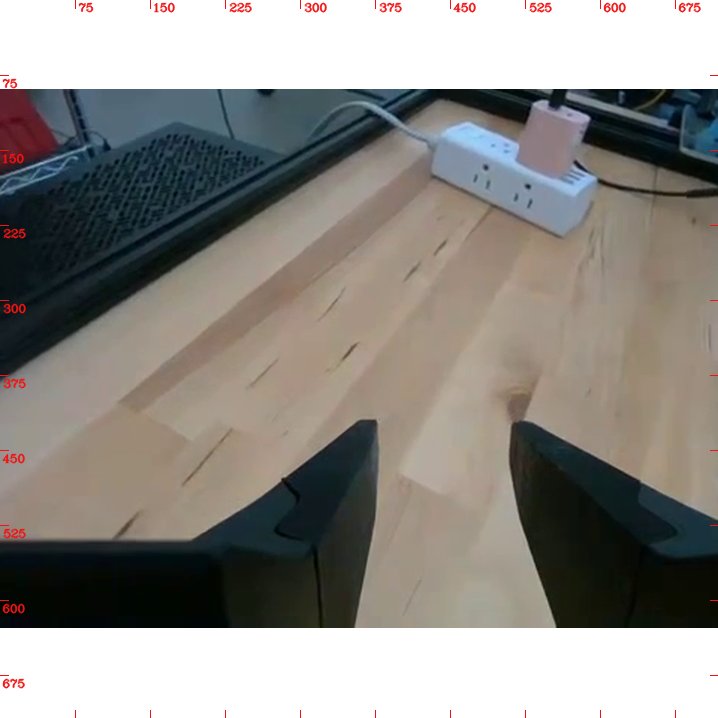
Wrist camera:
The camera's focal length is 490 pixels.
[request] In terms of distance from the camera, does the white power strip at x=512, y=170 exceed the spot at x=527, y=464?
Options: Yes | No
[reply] Yes
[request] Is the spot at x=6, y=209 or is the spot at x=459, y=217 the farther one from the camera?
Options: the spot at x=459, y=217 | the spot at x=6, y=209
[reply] the spot at x=6, y=209
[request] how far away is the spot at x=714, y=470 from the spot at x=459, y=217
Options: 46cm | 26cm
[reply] 26cm
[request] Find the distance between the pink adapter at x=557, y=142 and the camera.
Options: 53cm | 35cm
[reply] 35cm
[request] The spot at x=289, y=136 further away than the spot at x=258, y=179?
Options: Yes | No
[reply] Yes
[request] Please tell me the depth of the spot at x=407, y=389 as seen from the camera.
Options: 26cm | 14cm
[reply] 26cm
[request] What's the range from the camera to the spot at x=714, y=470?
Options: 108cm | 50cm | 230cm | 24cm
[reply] 24cm
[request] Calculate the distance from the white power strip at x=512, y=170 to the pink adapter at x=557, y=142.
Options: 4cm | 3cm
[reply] 4cm
